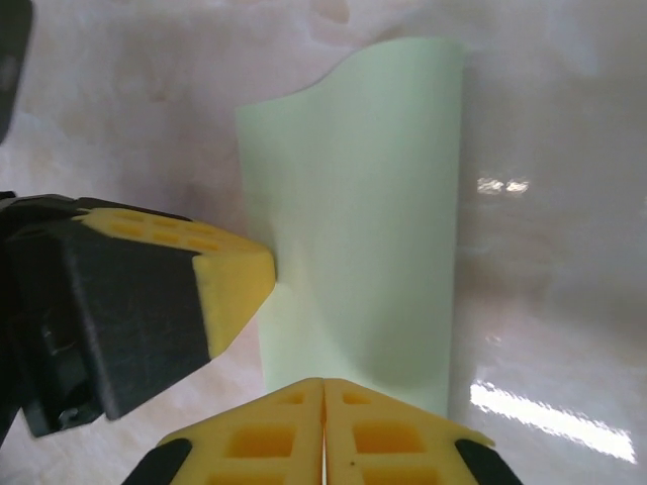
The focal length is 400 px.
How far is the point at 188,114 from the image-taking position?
15.9 centimetres

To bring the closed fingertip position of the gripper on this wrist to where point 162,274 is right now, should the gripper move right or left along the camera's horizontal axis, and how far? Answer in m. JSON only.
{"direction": "left", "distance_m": 0.044}

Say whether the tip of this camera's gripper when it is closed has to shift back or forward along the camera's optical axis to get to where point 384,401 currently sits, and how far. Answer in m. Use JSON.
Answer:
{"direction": "back", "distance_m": 0.017}

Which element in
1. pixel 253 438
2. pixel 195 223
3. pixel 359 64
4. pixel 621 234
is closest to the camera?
pixel 253 438

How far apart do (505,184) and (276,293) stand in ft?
0.291

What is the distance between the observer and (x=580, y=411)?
10.8 centimetres

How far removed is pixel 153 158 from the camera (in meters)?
0.174

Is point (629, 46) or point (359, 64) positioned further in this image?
point (359, 64)

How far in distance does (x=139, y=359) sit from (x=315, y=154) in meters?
0.082

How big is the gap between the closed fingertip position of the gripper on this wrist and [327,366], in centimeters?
5.0

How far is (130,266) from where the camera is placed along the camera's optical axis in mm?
102

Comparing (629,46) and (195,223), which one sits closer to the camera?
(629,46)

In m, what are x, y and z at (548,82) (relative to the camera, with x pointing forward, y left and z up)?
(0.098, -0.056, 0.041)

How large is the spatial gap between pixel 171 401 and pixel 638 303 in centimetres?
19.8

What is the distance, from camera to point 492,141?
0.107 meters

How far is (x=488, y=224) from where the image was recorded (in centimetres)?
11.1

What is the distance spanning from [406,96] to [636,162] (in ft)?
0.191

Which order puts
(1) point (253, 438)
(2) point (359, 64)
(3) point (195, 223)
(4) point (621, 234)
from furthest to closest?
(3) point (195, 223), (2) point (359, 64), (4) point (621, 234), (1) point (253, 438)

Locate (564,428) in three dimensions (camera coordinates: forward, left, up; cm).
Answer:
(11.1, -6.8, -5.1)

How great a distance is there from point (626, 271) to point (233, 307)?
0.352 feet

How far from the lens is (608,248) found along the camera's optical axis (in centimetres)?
9.8

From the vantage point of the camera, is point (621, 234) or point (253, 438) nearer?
point (253, 438)

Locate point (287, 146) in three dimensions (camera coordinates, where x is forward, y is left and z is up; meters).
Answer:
(0.139, 0.013, 0.035)

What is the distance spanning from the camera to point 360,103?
0.393 feet

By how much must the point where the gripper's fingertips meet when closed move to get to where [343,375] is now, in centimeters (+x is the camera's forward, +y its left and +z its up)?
(4.4, -0.6, -0.9)

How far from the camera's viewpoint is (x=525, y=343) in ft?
0.368

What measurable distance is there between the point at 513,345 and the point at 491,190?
45 millimetres
